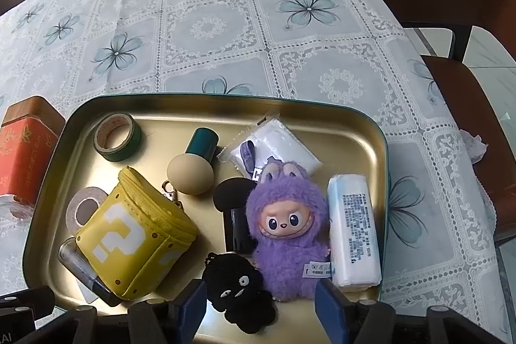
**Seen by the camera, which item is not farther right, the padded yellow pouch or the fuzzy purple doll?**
the padded yellow pouch

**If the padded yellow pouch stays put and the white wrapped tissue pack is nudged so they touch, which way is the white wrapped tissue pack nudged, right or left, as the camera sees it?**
left

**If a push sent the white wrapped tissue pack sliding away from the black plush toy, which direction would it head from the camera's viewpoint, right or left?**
right

